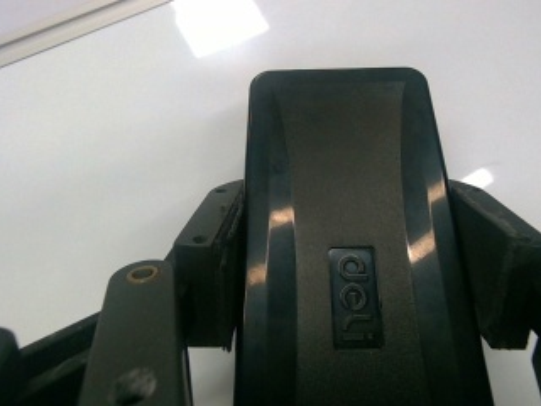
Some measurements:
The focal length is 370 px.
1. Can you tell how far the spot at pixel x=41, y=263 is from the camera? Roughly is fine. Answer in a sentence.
In this image, the depth of the spot at pixel x=41, y=263 is roughly 123 millimeters.
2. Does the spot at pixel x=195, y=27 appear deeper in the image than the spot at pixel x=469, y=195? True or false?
true
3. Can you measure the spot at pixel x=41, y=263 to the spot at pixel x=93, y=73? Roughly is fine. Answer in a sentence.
The spot at pixel x=93, y=73 lies at a distance from the spot at pixel x=41, y=263 of about 78 millimeters.
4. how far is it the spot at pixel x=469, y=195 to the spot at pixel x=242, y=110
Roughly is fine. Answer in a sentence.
The straight-line distance between the spot at pixel x=469, y=195 and the spot at pixel x=242, y=110 is 87 millimeters.
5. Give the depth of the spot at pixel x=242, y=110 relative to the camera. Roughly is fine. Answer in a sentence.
The distance between the camera and the spot at pixel x=242, y=110 comes out to 138 millimeters.
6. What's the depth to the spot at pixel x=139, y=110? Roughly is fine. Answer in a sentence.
The distance between the lens and the spot at pixel x=139, y=110 is 144 millimeters.
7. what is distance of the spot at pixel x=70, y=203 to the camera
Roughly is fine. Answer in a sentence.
The camera sees the spot at pixel x=70, y=203 at a depth of 130 millimeters.
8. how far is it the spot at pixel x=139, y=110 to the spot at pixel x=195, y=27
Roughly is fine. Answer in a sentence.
Taking depth into account, the spot at pixel x=139, y=110 and the spot at pixel x=195, y=27 are 46 millimeters apart.
